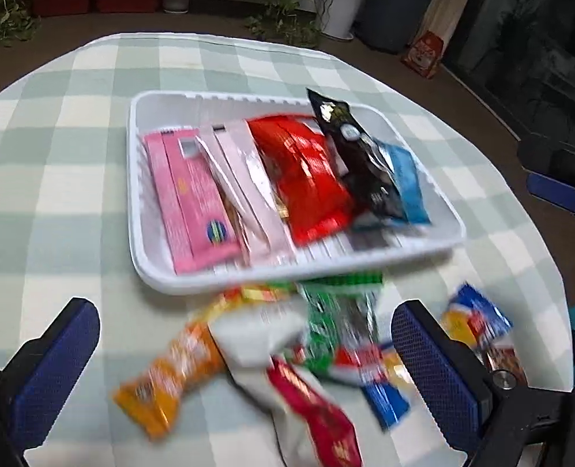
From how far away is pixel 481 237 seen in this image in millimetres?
340

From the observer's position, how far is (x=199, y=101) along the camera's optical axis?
0.30 m

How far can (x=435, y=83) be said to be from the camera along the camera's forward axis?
197.6cm

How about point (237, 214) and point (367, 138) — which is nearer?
point (237, 214)

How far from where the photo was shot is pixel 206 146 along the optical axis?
0.24 m

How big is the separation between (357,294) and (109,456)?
0.583 ft

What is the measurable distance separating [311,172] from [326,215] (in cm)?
3.4

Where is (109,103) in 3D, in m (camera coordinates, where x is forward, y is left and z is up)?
(0.301, 0.173, 0.126)

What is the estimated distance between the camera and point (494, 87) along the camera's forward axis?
7.016 feet

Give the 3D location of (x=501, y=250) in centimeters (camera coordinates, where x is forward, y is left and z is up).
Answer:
(33.7, -23.2, -2.3)

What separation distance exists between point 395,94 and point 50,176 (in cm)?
46.7

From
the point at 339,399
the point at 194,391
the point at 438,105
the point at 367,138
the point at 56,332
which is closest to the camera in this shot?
the point at 56,332

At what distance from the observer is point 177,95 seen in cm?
29.0

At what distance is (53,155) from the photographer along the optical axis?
243 mm

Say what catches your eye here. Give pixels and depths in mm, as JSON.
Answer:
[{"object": "orange packet", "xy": [169, 377], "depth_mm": 160}]

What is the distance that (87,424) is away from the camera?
0.15 metres

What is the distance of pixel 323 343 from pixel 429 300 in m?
0.12

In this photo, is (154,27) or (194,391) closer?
(194,391)
